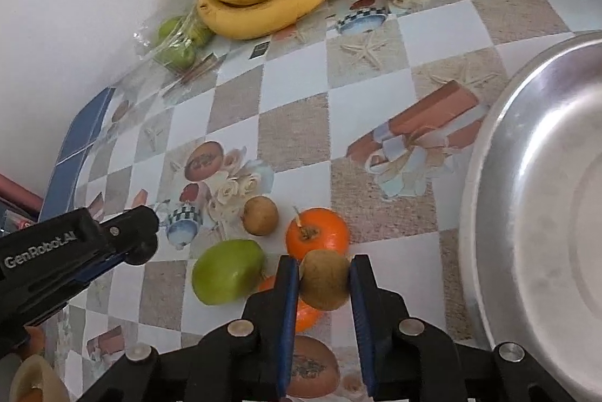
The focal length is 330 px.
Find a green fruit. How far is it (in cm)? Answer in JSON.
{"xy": [227, 271], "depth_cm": 19.7}
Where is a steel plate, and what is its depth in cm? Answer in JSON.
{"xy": [527, 144], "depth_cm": 15.7}
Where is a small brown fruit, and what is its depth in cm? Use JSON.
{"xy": [323, 280], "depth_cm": 12.0}
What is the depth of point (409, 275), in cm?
17.3
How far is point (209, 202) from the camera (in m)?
0.27
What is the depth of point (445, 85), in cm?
20.8
